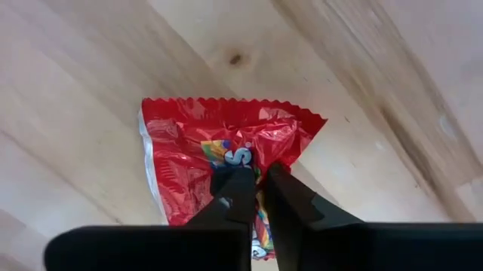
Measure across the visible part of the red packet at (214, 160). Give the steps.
Actual size ≈ 6.3 cm
Edges: (145, 162), (295, 159)
Apparent size = √((295 - 145)² + (162 - 159)²) = 150 px
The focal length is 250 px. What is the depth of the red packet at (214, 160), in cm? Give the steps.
Distance from the camera = focal length · actual size / apparent size = 250 · 6.3 / 150 = 10.5 cm
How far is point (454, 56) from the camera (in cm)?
8.6
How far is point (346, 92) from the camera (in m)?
0.094
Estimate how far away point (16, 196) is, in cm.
12.5
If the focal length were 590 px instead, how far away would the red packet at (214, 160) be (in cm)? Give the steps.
Distance from the camera = focal length · actual size / apparent size = 590 · 6.3 / 150 = 24.8 cm
